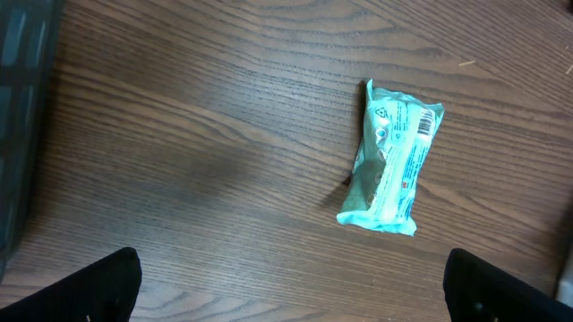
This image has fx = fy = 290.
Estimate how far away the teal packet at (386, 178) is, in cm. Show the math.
Actual size ≈ 12.2 cm
Edge pixels: (375, 230), (406, 95)
Size in pixels = √((406 - 375)² + (230 - 95)²) = 139 px
Distance = focal length · actual size / size in pixels = 290 · 12.2 / 139 = 25.5 cm
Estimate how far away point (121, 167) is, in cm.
22.5
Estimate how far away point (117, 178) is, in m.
0.226
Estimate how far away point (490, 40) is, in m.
0.276
